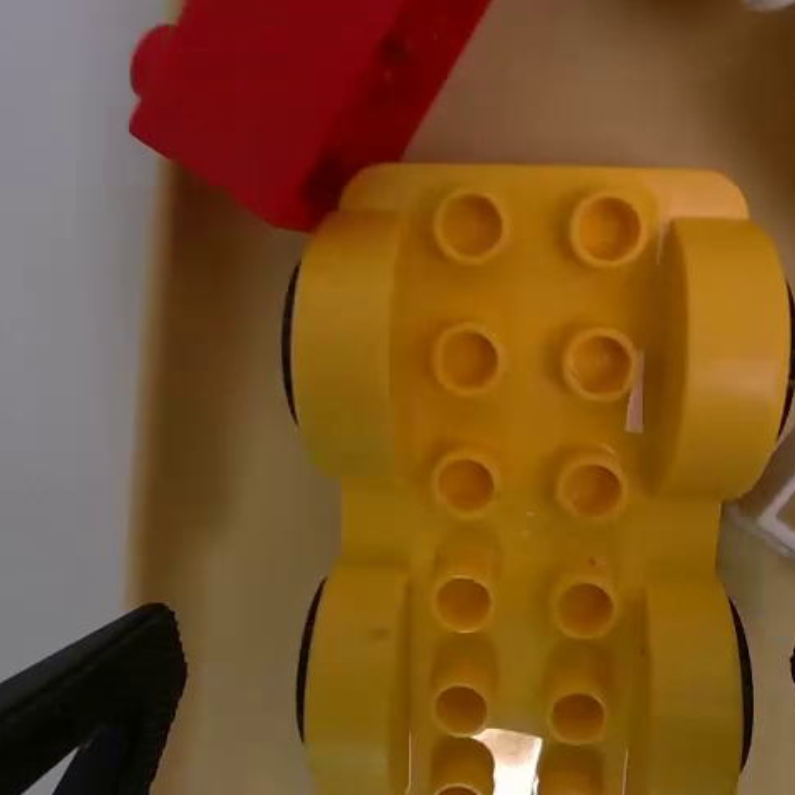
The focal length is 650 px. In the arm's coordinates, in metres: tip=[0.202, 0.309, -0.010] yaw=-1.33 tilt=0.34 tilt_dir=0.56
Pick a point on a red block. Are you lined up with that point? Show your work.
Red block: pixel (300, 100)
Spot straight below the gripper: (491, 638)
Error right in the image ≈ -0.019 m
Error up in the image ≈ 0.071 m
Image right, in the arm's axes = (cos(yaw), sin(yaw)) = (cos(-1.33), sin(-1.33)) = (0.238, -0.971)
Image up, in the arm's axes = (-sin(yaw), cos(yaw)) = (0.971, 0.238)
Move = error right × image right + error up × image up = -0.019 × (0.238, -0.971) + 0.071 × (0.971, 0.238) = (0.064, 0.035) m
New position = tip + move = (0.202, 0.309) + (0.064, 0.035) = (0.266, 0.344) m
Distance to move = √(0.064² + 0.035²) = 0.073 m
Lined up (within 0.02 m)? 0.073 ≥ 0.02, so no
